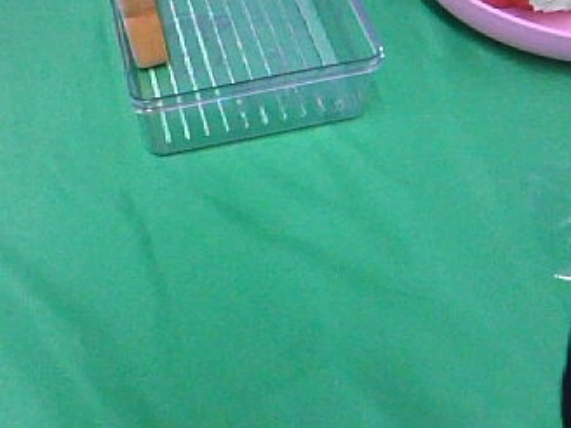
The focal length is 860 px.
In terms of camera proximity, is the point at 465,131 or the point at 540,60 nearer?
the point at 465,131

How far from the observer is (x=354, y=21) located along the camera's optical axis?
461mm

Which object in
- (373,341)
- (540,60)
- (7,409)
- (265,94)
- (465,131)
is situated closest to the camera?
(7,409)

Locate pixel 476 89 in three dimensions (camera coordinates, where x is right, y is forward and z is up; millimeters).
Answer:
(107, 490, 70)

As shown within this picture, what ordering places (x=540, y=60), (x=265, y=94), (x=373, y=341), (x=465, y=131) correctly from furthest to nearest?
(x=540, y=60) > (x=465, y=131) > (x=265, y=94) > (x=373, y=341)

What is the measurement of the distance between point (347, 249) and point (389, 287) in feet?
0.090

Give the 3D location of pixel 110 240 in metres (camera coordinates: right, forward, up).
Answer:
(-0.087, 0.425, -0.014)

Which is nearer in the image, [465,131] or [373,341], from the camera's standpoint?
[373,341]

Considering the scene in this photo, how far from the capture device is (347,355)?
395 mm

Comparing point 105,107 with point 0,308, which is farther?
point 105,107

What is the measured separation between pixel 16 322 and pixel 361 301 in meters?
0.160

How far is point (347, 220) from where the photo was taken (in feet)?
1.430

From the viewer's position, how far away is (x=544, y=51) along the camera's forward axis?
1.597ft

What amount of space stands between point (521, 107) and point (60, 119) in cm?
25.6

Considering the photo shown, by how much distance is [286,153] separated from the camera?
0.459 meters

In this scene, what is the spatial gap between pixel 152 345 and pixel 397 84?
20.7 cm

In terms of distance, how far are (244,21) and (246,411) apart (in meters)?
0.245

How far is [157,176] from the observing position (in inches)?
17.64

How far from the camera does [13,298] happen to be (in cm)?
40.5

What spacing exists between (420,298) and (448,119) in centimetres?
11.4

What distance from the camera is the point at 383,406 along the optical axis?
38.2 cm

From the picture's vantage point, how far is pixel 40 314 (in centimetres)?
40.1

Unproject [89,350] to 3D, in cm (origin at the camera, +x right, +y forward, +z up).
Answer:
(-8.9, 39.1, -6.2)
